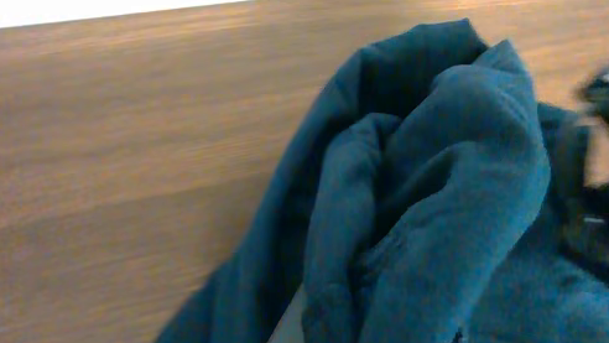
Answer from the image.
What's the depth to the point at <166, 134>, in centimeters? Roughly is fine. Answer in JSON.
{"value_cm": 29}

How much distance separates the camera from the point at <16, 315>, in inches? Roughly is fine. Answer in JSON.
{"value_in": 10}

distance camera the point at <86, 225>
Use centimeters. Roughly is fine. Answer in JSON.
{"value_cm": 27}

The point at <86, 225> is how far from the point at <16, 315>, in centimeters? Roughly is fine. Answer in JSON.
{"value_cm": 6}

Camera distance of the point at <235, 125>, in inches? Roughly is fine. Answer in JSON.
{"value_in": 12}

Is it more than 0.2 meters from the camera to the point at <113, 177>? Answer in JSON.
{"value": true}

